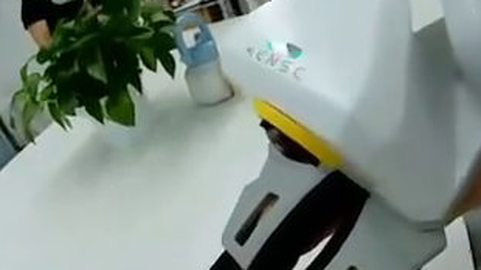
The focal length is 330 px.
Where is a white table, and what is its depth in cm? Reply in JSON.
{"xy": [89, 252], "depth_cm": 44.4}
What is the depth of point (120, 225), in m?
0.47
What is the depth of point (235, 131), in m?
0.59
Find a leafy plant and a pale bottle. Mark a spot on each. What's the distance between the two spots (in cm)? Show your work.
Leafy plant: pixel (98, 56), depth ≈ 51.4 cm
Pale bottle: pixel (202, 62), depth ≈ 67.2 cm
Offset in the image plane ≈ 17.3 cm
Depth offset = 67.2 - 51.4 = 15.8 cm
Straight-line distance = sqrt(offset in the image plane^2 + depth offset^2) = sqrt(17.3^2 + 15.8^2) = 23.4 cm
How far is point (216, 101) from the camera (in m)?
0.71
